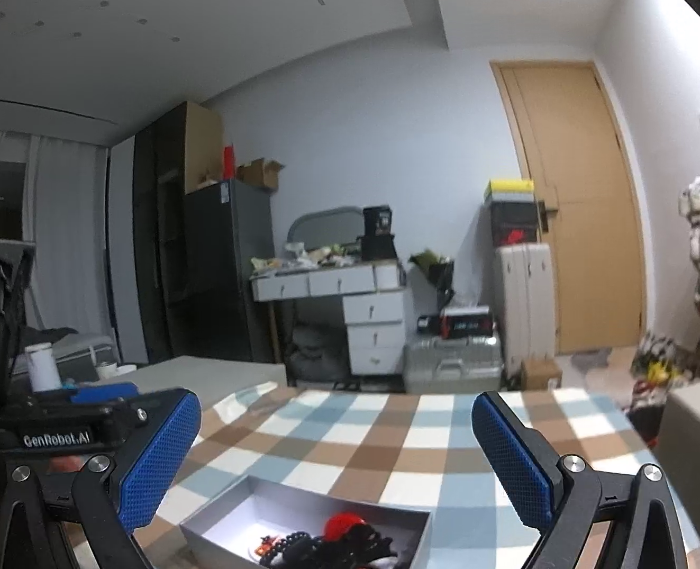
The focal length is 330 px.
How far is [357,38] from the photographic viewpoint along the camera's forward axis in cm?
208.1

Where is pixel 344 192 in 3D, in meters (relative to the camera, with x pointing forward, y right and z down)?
(2.280, -0.035, -0.660)

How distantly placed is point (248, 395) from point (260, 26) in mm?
2388

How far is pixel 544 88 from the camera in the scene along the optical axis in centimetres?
174.0

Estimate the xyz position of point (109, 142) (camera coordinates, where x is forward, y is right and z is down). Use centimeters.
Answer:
(257.2, -257.3, -157.7)

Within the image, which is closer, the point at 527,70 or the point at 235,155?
the point at 527,70

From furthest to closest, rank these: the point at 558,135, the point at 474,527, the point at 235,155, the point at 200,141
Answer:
the point at 235,155 > the point at 200,141 > the point at 558,135 > the point at 474,527

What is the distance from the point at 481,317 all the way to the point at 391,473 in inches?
46.25

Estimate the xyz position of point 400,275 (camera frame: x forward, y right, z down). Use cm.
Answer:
(187.3, 29.0, -5.2)

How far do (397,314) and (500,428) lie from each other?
168.6cm

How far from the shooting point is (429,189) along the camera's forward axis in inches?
82.25

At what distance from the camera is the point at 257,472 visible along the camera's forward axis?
0.371 metres

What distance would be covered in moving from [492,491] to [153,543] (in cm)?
36.7

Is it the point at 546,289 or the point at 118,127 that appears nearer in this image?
the point at 546,289

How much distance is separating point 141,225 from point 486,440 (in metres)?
3.087

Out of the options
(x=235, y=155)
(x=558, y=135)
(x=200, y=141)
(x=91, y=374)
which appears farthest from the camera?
(x=235, y=155)

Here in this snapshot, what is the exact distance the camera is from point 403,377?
1514 mm

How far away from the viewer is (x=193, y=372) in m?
0.731

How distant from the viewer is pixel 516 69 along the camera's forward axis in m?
1.793

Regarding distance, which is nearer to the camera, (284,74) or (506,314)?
(506,314)

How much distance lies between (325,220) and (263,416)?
1.850 metres

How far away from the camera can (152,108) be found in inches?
91.58

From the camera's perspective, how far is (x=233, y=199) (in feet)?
6.664
